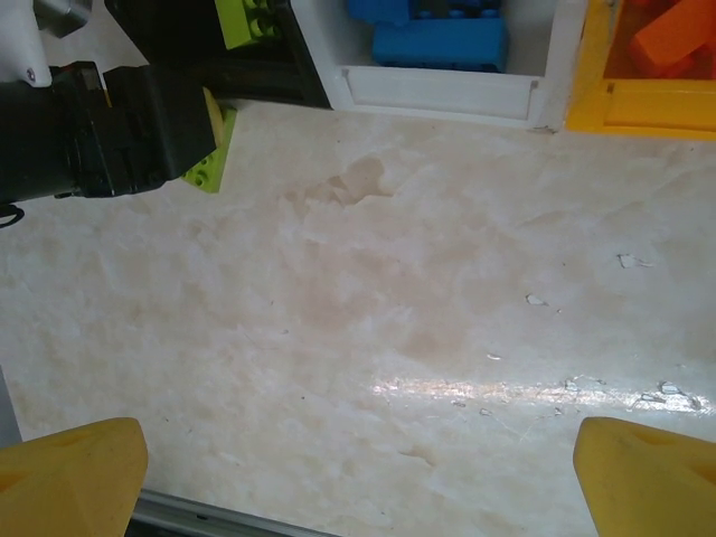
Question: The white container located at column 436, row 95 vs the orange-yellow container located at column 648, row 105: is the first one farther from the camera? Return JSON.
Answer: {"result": true}

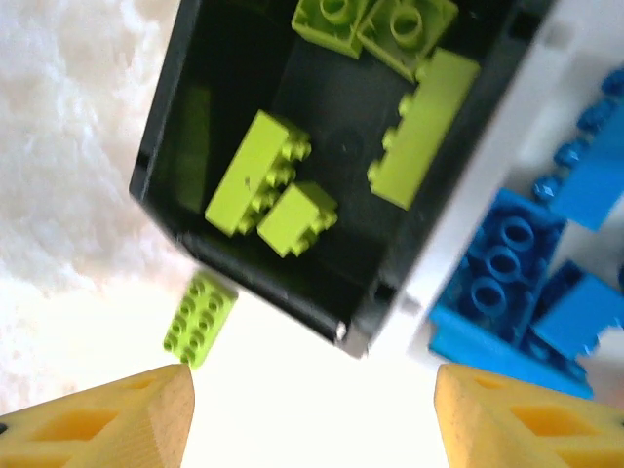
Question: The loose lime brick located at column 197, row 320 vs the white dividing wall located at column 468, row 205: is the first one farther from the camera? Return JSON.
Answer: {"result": true}

